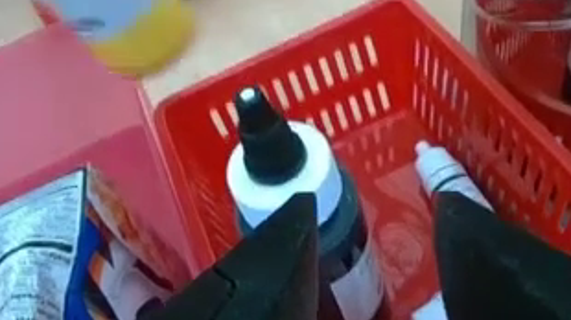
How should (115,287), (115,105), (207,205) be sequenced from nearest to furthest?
(115,287)
(207,205)
(115,105)

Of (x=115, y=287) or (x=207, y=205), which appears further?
(x=207, y=205)

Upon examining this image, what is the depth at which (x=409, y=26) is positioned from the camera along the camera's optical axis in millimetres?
230

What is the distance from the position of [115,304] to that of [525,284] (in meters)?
0.137

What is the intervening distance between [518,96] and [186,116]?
0.120m

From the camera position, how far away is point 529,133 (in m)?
0.176

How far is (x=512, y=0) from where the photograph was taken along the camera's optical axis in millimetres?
167

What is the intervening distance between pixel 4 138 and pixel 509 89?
0.231m

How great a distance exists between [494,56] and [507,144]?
1.16 inches

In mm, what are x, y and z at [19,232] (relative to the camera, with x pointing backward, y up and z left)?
(-175, -20, 76)

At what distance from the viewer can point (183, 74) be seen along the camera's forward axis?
325 millimetres

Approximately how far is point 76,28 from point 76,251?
65 mm

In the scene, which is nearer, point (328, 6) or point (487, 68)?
point (487, 68)

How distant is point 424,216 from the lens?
234 millimetres

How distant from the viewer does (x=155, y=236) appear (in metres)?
0.222

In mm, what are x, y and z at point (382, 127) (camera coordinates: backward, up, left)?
(-261, 15, -43)

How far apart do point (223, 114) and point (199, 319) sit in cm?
17.6

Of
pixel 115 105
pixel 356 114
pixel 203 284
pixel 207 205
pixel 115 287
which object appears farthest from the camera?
pixel 115 105

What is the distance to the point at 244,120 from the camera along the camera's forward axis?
5.01 inches

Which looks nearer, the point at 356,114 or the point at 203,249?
the point at 203,249

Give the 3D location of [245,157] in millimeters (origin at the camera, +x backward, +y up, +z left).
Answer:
(-136, 1, 9)

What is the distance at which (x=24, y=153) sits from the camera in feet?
0.983

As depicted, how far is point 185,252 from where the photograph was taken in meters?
0.251
